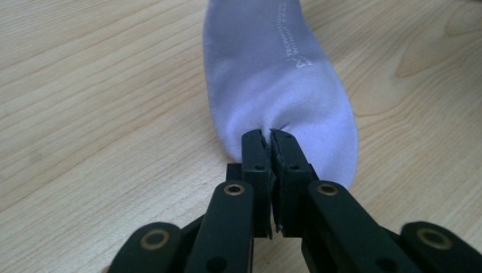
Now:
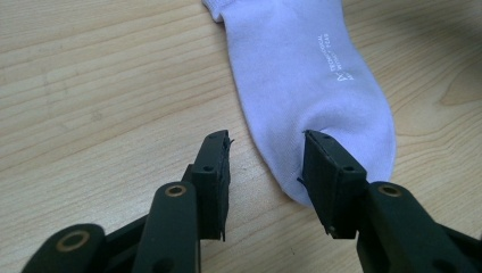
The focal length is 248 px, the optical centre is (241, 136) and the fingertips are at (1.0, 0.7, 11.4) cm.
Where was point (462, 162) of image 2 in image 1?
[425, 132]
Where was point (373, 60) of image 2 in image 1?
[327, 41]
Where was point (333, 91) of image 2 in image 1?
[295, 81]
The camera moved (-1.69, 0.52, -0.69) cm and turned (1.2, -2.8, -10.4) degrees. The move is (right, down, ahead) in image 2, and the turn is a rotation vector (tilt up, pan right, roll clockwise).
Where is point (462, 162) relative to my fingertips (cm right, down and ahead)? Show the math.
Match in image 1: (425, 132)
Lens distortion: small
Without the rotation = (425, 132) rotated by (-1.2, 2.8, 10.4) degrees = (442, 173)
Parallax in x = 442 - 462 = -20 px
Pixels from centre = 442 - 241 = 201 px
Depth = (focal length × move right - pixels from centre × move ahead) / parallax = (248 × (-1.69) - 201 × (-0.69)) / (-20) = (-419.12 - (-138.69)) / (-20) = -280.43 / (-20) = 14.0 cm
Right of the camera = (x - centre x) × depth / focal length = (462 - 241) × 14.0 / 248 = 12.5 cm
Down from the camera = (y - centre y) × depth / focal length = (162 - 136) × 14.0 / 248 = 1.5 cm
Offset = (right, down, depth) - fingertips = (12.5, 1.5, 14.0) - (1.0, 0.7, 11.4) = (11.5, 0.8, 2.6) cm
Between the fingers? no
